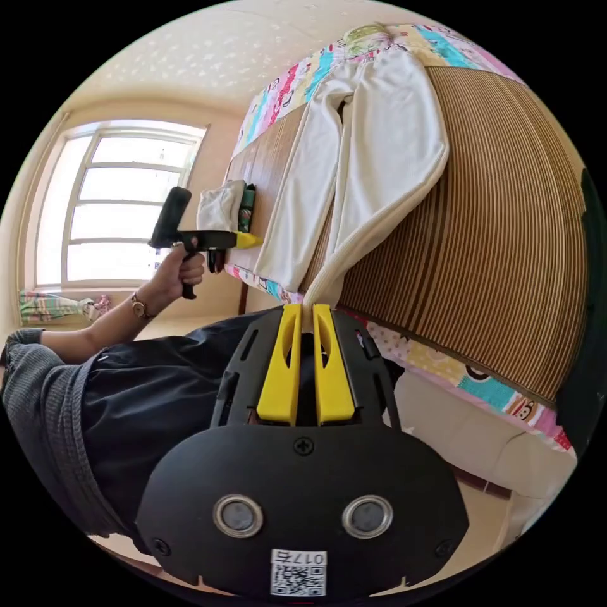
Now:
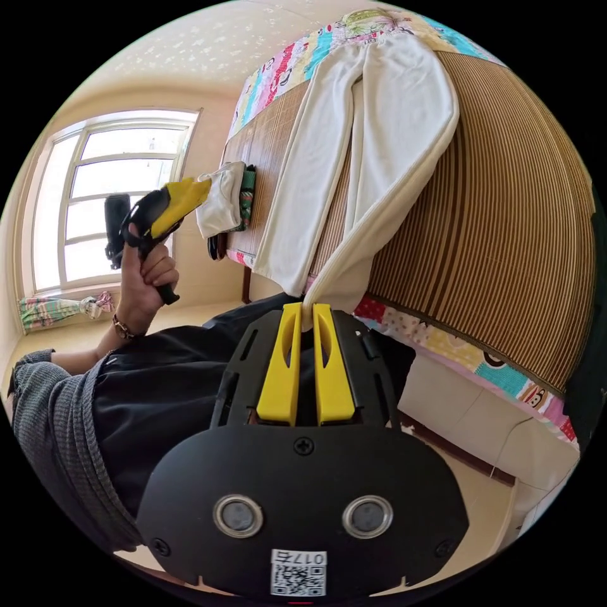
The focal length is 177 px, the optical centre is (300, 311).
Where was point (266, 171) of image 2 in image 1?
[265, 191]
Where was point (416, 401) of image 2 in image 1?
[409, 420]
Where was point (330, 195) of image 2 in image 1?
[320, 214]
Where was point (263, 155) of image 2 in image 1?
[263, 175]
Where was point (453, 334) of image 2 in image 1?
[433, 348]
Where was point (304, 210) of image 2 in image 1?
[296, 229]
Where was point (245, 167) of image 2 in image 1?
[245, 185]
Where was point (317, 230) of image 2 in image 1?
[306, 248]
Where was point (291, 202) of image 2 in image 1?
[284, 221]
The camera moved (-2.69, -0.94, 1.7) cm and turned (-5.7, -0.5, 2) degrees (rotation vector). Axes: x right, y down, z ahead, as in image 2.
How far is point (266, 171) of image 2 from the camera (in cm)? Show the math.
In image 1: (265, 191)
Lens distortion: too large to triangulate
Depth ≈ 53.4 cm
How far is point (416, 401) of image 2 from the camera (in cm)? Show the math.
In image 1: (409, 420)
Lens distortion: too large to triangulate
Depth ≈ 86.9 cm
